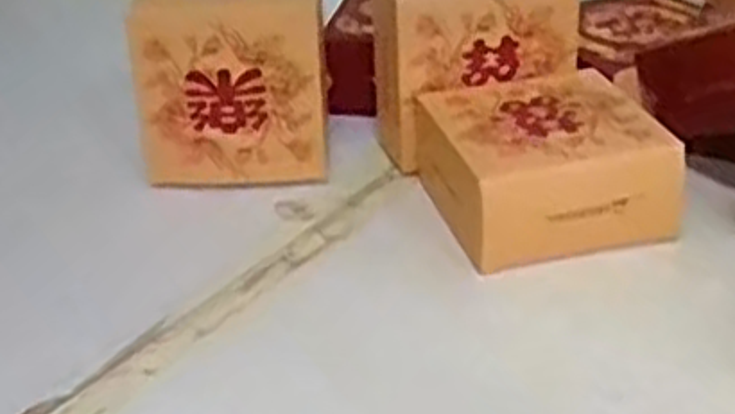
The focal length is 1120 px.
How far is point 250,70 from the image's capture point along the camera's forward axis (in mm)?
591

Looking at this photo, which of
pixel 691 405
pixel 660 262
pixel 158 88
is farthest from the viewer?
pixel 158 88

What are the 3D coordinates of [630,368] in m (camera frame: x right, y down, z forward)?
(0.110, 0.068, 0.477)

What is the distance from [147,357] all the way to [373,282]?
0.12 meters

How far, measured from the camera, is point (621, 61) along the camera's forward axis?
2.037 ft

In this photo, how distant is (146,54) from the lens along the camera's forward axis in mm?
587

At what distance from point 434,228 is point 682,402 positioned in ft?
0.54

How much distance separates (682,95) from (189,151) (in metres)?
0.27

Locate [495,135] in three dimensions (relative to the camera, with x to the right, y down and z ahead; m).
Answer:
(0.063, -0.035, 0.551)

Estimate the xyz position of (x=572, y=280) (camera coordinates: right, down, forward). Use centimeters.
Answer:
(9.6, 3.5, 53.4)

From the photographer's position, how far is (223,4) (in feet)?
1.96

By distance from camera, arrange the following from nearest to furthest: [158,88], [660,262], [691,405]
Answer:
[691,405], [660,262], [158,88]

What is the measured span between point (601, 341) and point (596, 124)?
0.373 ft

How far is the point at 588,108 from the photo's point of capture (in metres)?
0.56

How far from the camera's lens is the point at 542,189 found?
0.52 m

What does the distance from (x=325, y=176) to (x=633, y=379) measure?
21.8 cm

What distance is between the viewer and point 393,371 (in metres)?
0.48

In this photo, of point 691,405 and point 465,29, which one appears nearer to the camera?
point 691,405

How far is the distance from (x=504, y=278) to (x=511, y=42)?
5.50 inches

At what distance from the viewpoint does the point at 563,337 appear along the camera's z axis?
498mm

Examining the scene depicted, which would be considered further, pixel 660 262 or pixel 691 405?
pixel 660 262

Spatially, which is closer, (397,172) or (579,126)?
(579,126)

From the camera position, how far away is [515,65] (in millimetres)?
607
